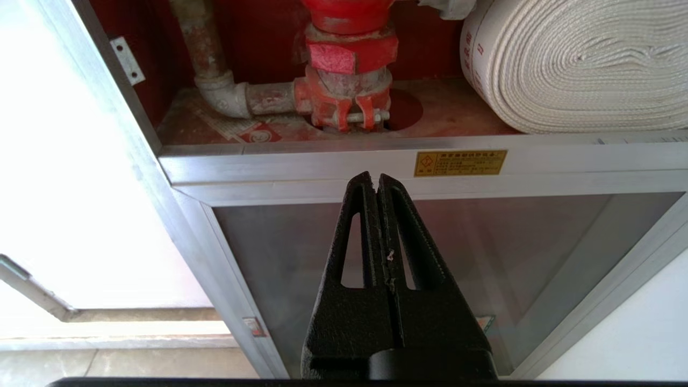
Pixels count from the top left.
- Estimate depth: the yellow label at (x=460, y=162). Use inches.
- 14.1 in
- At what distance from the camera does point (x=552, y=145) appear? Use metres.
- 0.344 m
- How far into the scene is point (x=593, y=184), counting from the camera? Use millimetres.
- 384 mm
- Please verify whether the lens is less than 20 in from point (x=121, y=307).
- No
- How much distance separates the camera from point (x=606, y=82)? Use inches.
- 13.1 in
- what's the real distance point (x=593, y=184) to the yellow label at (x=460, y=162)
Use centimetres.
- 15.9 cm
